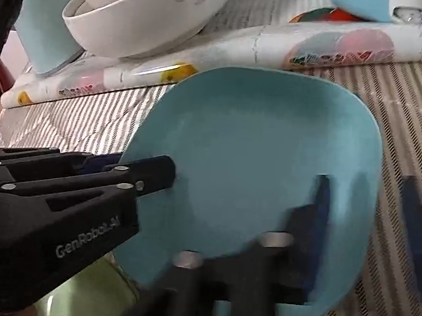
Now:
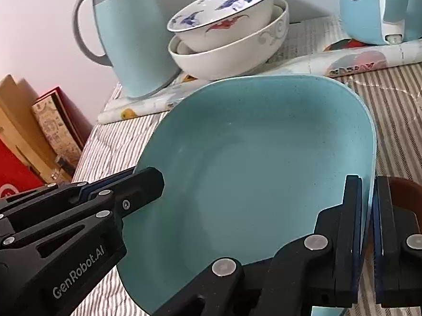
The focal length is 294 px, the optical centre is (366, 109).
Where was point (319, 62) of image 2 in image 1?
[275, 41]
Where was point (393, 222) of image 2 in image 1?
on the gripper
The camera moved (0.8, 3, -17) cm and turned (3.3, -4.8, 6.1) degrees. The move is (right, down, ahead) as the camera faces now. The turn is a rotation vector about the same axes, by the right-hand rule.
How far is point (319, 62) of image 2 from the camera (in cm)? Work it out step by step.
Same point in image 1: (275, 41)
Lens distortion: too large to triangulate
Depth ~ 38.1 cm
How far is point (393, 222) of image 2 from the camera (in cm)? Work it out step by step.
Same point in image 1: it moves with the camera, so can't triangulate
Depth ~ 8.7 cm
